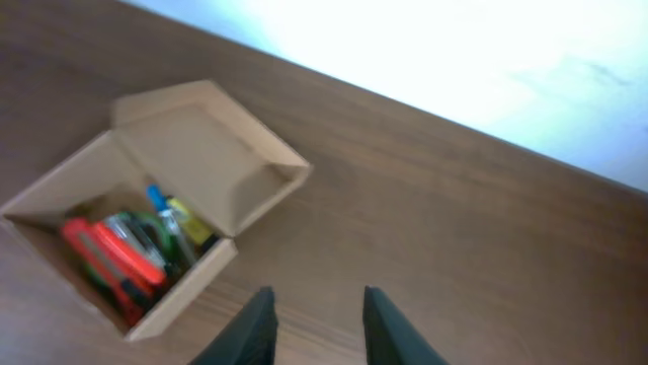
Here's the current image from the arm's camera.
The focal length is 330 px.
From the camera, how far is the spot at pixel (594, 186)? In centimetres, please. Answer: Depth: 60 cm.
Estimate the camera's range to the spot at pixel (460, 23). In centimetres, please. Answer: 43 cm from the camera.
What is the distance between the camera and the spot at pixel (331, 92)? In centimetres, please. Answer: It's about 57 cm away.
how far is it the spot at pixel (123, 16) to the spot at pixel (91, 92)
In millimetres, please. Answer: My estimate is 159 mm.
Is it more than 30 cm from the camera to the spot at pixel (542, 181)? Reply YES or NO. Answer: YES.
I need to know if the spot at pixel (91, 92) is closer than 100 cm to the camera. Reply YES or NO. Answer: YES.
